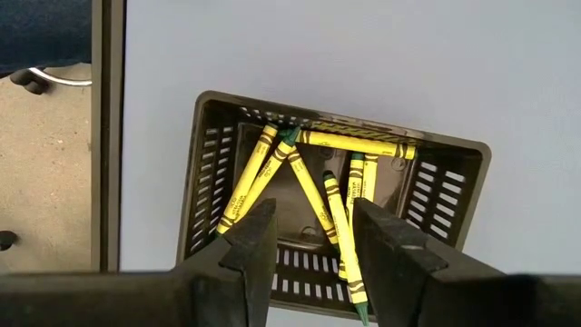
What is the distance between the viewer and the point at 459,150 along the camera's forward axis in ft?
0.526

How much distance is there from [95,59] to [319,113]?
155 mm

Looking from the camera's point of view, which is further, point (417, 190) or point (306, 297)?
point (417, 190)

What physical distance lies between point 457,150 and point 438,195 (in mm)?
32

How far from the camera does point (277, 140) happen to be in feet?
0.658

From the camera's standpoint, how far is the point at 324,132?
19.1cm

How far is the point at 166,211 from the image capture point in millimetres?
214

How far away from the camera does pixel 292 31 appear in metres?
0.191

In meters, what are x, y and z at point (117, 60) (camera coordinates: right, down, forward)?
(-0.114, -0.067, 0.192)

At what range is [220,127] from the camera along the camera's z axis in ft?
0.566

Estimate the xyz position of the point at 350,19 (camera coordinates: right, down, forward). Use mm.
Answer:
(39, -93, 190)

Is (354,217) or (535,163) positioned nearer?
(354,217)

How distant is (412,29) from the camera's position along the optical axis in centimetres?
19.2

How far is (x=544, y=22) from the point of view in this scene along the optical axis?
0.191m

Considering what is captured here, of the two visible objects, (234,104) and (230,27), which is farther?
(230,27)

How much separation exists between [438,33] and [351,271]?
16.4cm
